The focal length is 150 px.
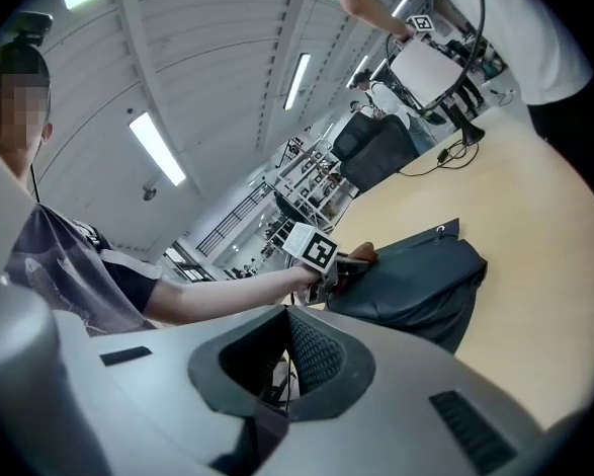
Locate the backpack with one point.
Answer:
(412,278)

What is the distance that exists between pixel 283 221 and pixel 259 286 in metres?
3.64

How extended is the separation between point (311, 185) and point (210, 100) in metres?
2.72

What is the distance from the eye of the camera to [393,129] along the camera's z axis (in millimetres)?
646

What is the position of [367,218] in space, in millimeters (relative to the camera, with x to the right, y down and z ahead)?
(328, -90, 671)

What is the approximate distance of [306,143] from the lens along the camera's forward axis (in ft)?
12.91

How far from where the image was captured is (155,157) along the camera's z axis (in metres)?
1.10

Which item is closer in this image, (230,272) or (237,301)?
(237,301)

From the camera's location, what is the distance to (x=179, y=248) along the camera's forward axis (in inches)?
132.17

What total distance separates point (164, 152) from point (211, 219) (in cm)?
257.5

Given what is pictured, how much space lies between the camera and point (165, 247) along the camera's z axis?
8.853 ft

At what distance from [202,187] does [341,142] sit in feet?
10.06

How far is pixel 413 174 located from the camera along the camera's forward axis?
552mm

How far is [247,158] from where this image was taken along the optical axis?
11.412 ft

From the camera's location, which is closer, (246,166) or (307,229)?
(307,229)

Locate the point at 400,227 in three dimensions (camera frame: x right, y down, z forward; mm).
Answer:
(320, -31, 425)

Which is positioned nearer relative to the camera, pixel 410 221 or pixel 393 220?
pixel 410 221

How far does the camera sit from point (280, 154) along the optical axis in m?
3.93
